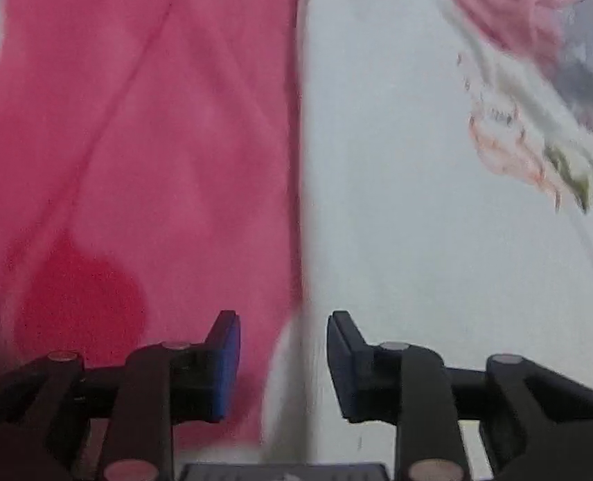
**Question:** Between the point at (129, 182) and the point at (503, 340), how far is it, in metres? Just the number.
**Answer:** 0.216

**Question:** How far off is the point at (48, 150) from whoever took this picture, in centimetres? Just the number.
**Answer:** 16.1

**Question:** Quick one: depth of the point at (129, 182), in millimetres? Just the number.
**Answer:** 178

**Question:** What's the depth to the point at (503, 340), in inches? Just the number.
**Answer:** 10.7

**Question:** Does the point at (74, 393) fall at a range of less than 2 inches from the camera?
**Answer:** nope

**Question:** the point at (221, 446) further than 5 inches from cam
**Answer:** yep

